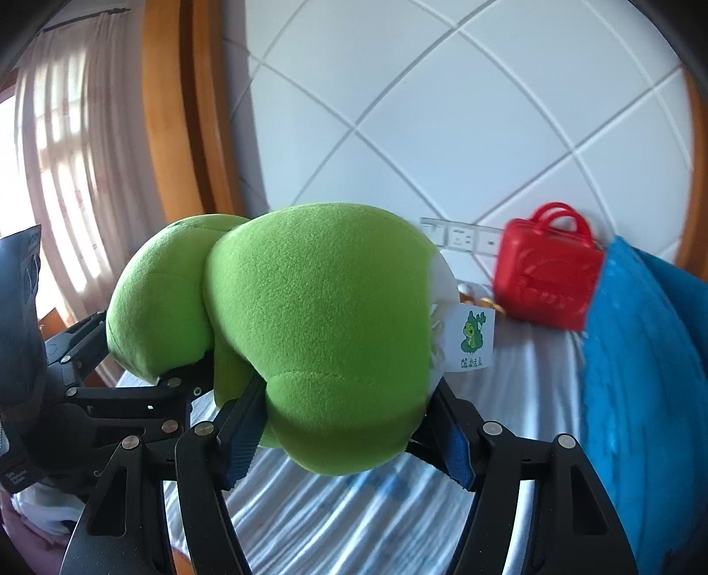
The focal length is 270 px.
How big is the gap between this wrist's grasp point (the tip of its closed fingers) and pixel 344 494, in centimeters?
31.1

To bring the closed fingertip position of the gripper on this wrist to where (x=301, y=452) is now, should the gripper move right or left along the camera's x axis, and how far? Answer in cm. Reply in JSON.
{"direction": "left", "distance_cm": 2.0}

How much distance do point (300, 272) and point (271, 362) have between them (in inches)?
1.30

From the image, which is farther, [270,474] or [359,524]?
[270,474]

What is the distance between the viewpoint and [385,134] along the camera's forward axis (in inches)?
25.23

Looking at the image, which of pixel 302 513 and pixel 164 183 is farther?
pixel 164 183

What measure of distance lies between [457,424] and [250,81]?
1.036 metres

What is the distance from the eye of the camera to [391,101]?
0.579 metres

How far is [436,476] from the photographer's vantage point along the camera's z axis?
333mm

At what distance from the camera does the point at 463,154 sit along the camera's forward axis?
1.948 ft

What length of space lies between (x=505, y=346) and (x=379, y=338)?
57.3cm

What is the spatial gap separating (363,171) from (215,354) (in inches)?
29.09

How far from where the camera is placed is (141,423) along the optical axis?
0.251ft

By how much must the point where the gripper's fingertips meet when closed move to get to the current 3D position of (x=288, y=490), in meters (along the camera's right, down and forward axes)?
(-0.091, 0.245, 0.199)

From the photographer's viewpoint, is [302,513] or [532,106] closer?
[302,513]

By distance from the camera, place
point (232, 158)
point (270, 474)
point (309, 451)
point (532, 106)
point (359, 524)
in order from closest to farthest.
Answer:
point (309, 451) → point (359, 524) → point (270, 474) → point (532, 106) → point (232, 158)

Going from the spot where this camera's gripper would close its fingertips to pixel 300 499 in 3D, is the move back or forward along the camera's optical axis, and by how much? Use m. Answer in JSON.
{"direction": "forward", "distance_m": 0.187}

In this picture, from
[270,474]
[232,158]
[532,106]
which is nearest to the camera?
[270,474]

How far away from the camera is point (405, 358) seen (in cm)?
9.1

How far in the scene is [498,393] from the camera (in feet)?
1.447

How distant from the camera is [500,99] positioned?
1.522ft

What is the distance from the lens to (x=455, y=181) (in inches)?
25.29

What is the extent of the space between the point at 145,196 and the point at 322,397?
1888 mm

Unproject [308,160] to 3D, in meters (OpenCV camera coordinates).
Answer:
(-0.126, -0.441, 0.764)

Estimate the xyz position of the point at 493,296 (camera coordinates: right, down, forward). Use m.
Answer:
(0.389, -0.015, 0.661)

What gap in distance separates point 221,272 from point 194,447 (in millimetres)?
69

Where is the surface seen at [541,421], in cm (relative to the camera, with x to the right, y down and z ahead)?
(35.1, 21.8, 36.7)
